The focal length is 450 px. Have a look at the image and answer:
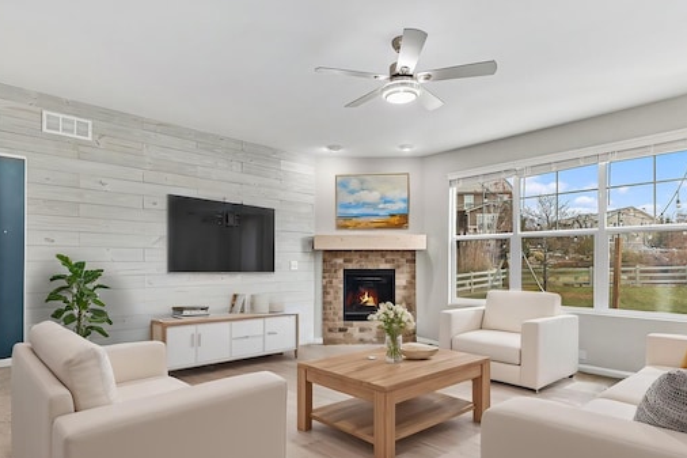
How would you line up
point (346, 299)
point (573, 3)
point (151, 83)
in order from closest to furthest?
point (573, 3), point (151, 83), point (346, 299)

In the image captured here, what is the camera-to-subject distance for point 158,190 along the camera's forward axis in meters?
4.66

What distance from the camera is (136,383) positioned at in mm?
2387

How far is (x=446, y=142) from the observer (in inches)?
219

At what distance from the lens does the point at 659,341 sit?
312 centimetres

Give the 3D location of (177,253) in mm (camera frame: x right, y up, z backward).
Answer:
(-1777, -264, -4745)

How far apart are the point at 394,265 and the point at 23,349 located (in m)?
4.75

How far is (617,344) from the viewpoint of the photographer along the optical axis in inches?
173

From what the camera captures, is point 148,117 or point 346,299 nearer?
point 148,117

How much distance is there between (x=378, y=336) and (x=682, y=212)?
355 cm

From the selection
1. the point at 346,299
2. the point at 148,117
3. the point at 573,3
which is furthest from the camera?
the point at 346,299

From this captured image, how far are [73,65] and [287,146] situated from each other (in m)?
2.67

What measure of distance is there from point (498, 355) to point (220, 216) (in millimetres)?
3268

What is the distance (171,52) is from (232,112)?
125cm

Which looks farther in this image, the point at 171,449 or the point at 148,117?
the point at 148,117

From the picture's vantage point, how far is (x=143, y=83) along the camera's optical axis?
3.73 metres

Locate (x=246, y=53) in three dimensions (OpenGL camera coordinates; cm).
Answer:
(-69, 123, -321)

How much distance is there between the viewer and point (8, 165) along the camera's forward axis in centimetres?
395

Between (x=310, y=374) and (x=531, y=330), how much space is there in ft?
6.55

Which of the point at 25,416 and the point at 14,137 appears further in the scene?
the point at 14,137

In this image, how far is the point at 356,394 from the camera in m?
2.59

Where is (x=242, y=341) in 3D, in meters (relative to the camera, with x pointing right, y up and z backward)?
(-1.08, -1.21, -4.74)

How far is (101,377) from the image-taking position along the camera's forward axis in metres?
1.50
